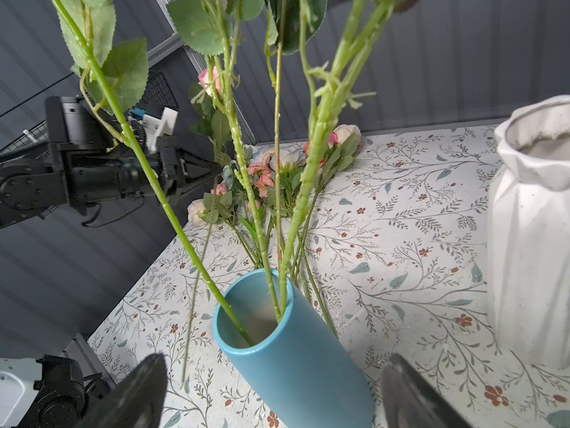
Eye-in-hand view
Q: in gripper-cam coordinates, is the olive-green flower stem near (77, 35) an up move or a down move?
A: up
Q: Vertical misalignment, gripper frame, to the white ribbed vase near (566, 200): how much and which way?
A: up 2 centimeters
Q: Give the along-axis distance from the fingertip plane to the white ribbed vase near (566, 200).
A: 9 centimeters
Q: Distance, please: fingertips to the blue vase near (298, 368).
A: 13 centimeters
Q: lateral delta fingertips to the olive-green flower stem near (77, 35)
A: left 11 centimeters
Q: what's the side-to-side gap from the fingers to the white ribbed vase near (566, 200)
A: right 18 centimeters
Q: Along the approach axis, how far is the olive-green flower stem near (77, 35) ahead of the jaws?
A: 12 centimeters
